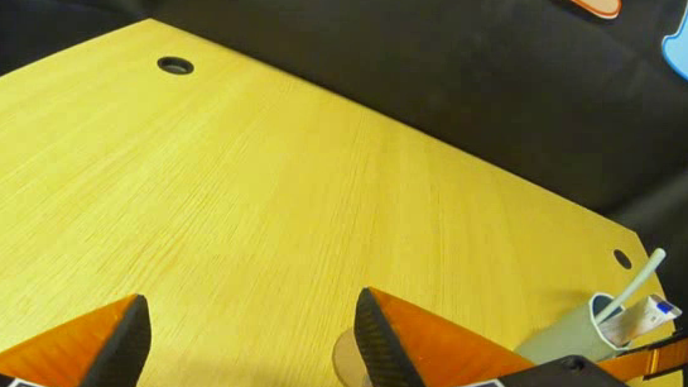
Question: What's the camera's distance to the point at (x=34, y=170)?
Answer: About 0.266 meters.

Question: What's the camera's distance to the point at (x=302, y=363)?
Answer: About 0.265 meters.

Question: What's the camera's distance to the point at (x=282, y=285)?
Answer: About 0.311 meters.

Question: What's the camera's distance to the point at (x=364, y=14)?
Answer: About 0.525 meters.

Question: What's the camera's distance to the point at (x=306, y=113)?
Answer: About 0.543 meters.

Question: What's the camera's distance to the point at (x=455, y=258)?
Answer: About 0.430 meters.

